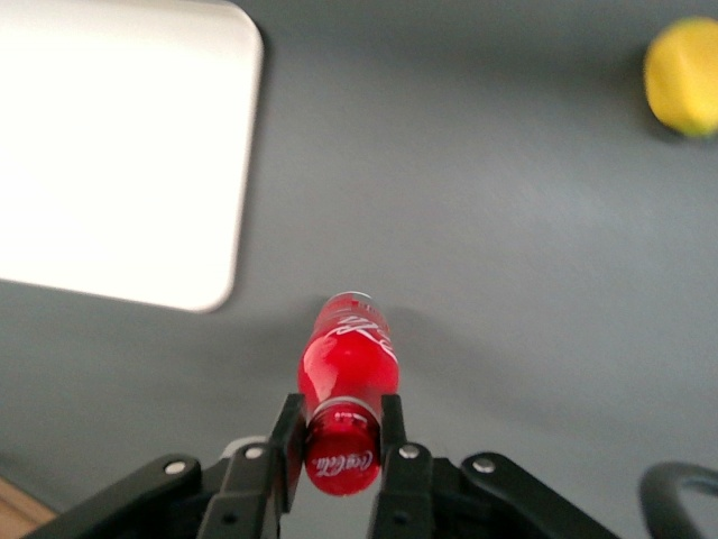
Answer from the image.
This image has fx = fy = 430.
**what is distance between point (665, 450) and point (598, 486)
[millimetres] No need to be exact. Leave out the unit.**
67

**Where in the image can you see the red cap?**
(339, 451)

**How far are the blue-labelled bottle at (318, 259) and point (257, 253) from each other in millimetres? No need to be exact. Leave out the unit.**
Not in the image.

